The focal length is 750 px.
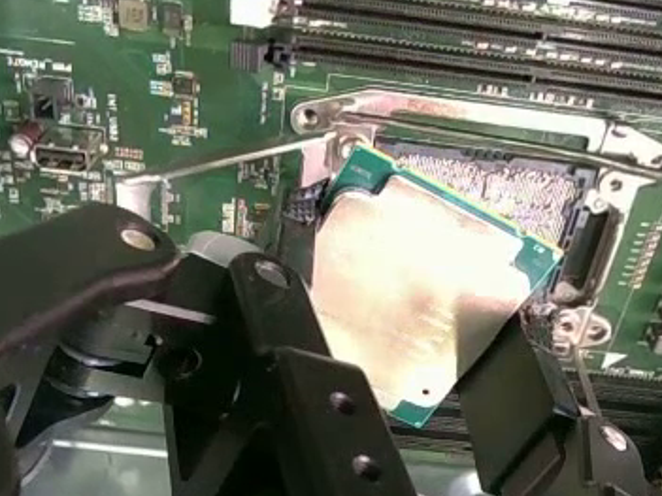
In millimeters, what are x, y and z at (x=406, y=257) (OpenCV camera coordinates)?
(15, 2, 145)

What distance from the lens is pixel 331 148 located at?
0.20 meters

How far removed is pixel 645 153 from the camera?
7.76 inches

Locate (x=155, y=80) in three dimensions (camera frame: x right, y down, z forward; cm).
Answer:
(-4.4, -4.2, 19.5)

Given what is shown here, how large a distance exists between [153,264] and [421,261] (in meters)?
0.06

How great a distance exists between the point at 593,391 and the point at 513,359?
0.10m

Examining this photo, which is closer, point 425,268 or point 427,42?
point 425,268

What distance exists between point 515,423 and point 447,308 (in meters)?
0.03

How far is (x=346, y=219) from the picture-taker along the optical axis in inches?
5.64

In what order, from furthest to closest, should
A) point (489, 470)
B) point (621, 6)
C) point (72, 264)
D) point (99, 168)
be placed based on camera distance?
1. point (99, 168)
2. point (621, 6)
3. point (489, 470)
4. point (72, 264)

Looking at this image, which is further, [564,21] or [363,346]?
[564,21]

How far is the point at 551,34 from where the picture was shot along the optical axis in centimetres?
18.2

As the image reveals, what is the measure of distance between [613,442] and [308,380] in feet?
0.19

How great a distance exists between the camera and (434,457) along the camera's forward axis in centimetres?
25.6

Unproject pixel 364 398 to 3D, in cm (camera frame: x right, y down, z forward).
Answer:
(0.4, 1.9, 9.3)

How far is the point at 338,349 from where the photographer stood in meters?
0.15

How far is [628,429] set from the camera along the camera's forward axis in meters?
0.24

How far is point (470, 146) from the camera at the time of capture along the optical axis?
197 mm

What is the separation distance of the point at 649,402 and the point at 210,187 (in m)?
0.16

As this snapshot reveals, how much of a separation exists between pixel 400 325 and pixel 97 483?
138 millimetres

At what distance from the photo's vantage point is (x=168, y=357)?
0.383ft

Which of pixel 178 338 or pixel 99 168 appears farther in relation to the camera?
pixel 99 168

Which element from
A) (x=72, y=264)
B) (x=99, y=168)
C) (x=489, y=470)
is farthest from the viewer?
(x=99, y=168)
